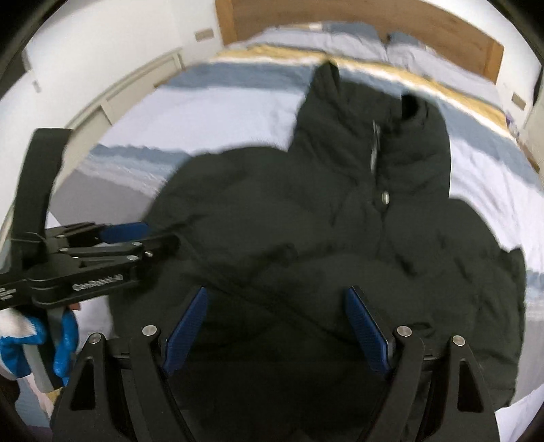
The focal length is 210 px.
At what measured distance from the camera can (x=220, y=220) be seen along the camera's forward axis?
18.6cm

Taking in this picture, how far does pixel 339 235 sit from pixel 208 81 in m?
0.703

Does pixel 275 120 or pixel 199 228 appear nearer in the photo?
pixel 199 228

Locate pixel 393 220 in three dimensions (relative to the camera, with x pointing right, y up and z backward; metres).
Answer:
(0.133, 0.012, -0.212)

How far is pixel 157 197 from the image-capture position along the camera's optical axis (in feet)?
0.752

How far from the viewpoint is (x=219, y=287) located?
6.07 inches

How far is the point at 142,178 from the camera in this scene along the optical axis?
331 mm

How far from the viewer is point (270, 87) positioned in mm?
493

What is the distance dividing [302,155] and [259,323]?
0.733 feet

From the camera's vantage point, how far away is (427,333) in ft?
0.388

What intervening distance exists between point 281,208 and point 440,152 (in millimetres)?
246

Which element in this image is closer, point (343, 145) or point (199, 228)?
point (199, 228)

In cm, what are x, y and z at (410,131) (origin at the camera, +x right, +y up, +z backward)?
(17.4, 13.0, -20.8)

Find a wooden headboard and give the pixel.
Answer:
[374,16]

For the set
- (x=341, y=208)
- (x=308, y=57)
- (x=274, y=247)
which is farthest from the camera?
(x=308, y=57)

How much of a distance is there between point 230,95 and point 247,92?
0.159 ft

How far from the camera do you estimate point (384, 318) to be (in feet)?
0.265

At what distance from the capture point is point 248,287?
15.2 cm
